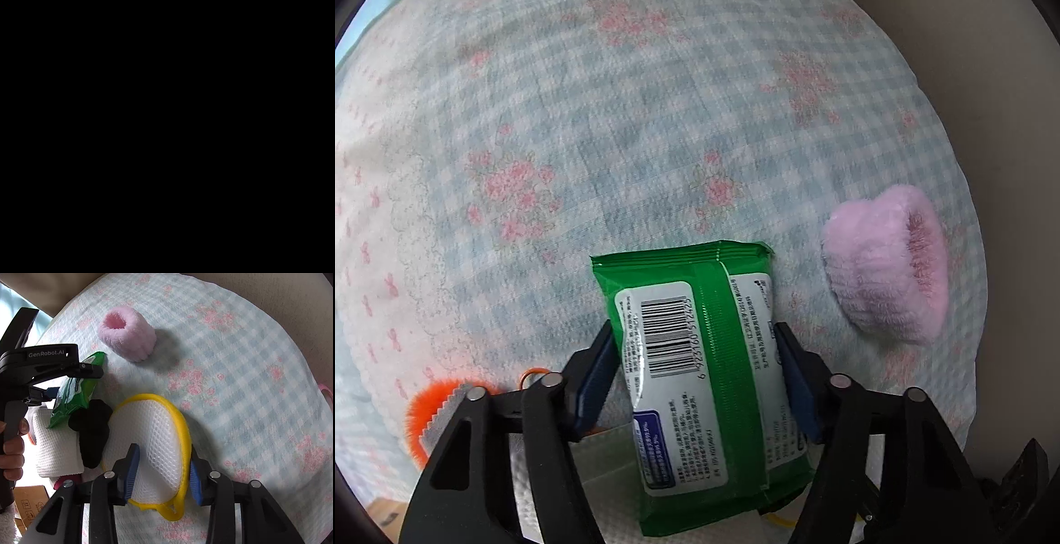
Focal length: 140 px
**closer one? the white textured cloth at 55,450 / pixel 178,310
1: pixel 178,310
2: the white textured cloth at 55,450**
2

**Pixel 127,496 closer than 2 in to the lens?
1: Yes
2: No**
2

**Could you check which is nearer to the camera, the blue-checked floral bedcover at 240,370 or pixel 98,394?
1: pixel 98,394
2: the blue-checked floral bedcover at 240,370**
2

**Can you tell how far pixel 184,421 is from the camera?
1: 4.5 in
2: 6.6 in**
1

